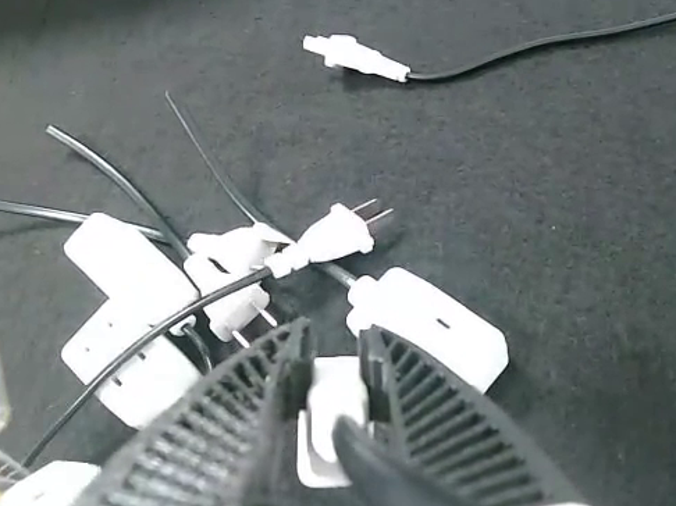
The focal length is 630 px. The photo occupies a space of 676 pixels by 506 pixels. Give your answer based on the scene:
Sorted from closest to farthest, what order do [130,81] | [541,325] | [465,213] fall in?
[541,325], [465,213], [130,81]

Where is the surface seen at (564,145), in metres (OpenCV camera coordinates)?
(0.084, -0.040, 0.232)

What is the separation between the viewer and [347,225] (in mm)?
231

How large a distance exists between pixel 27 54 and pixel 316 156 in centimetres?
20.8

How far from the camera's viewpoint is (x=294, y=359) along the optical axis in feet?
0.380

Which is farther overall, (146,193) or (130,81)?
(130,81)

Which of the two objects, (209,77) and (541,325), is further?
(209,77)

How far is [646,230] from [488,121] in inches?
2.89

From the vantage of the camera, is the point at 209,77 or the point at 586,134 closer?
the point at 586,134

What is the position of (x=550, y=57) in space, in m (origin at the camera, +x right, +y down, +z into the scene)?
(0.086, -0.080, 0.252)

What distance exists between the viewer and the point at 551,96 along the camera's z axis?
0.797 feet

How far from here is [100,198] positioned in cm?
29.3

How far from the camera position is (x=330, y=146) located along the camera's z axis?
0.266 meters

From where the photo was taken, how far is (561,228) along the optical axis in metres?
0.217

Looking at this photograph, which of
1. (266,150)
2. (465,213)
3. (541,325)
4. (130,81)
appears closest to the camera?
(541,325)

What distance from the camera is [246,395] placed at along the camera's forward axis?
4.11 inches

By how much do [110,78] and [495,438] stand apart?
0.989ft

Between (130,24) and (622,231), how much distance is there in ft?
0.914

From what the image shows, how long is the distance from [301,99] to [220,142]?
0.041 metres

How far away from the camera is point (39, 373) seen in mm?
259

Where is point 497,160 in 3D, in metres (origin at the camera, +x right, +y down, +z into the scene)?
(0.061, -0.035, 0.238)

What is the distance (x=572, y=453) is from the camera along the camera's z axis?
18.6cm

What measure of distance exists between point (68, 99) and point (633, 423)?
0.301 metres
